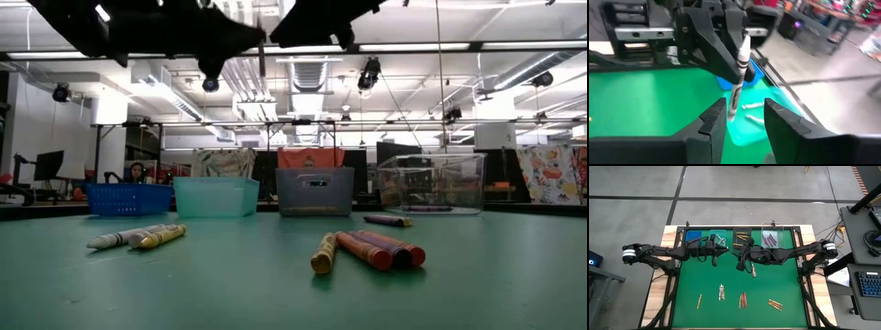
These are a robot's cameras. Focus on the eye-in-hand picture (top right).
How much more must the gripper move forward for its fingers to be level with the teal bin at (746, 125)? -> About 0.237 metres along the axis.
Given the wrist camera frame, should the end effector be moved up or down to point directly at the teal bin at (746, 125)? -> Camera frame says down.
